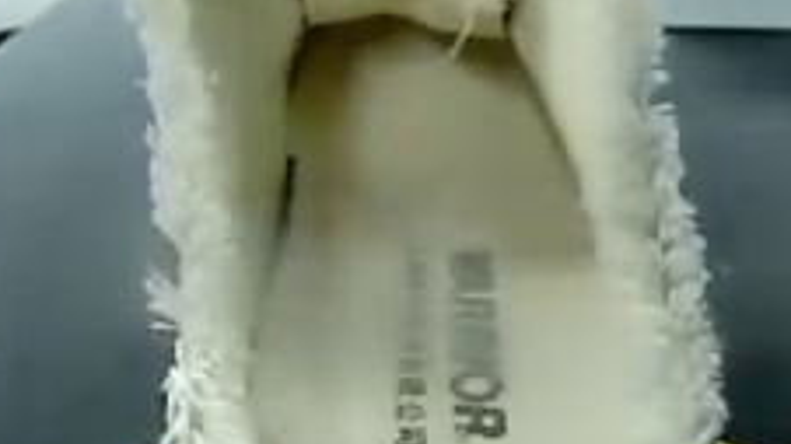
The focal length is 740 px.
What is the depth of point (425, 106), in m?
0.171
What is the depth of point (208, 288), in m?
0.097
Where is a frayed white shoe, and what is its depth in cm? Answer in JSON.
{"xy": [442, 386], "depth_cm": 11.5}
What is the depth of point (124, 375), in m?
0.152
